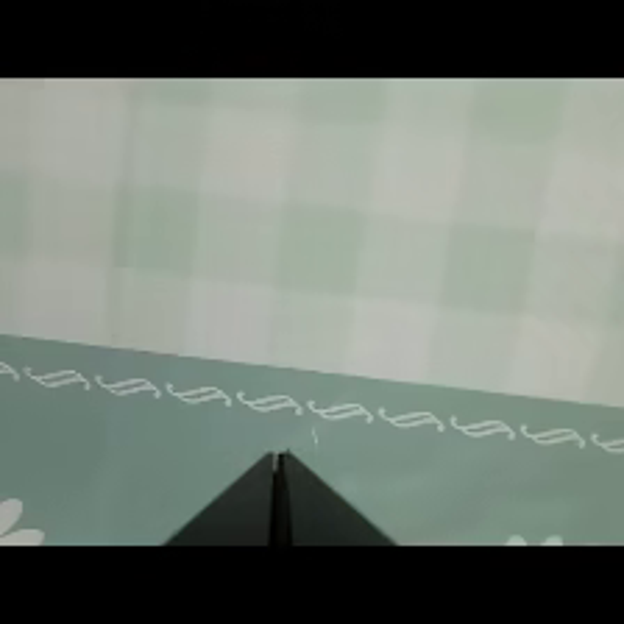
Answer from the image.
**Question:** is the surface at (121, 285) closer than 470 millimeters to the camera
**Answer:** Yes.

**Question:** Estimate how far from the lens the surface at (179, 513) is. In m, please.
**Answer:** 0.344 meters.

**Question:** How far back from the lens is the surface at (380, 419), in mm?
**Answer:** 330 millimeters.

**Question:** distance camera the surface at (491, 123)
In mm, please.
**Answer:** 302 millimeters.

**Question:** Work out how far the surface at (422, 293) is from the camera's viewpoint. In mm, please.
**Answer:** 318 millimeters.

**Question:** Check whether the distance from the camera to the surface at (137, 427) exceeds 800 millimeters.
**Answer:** No.

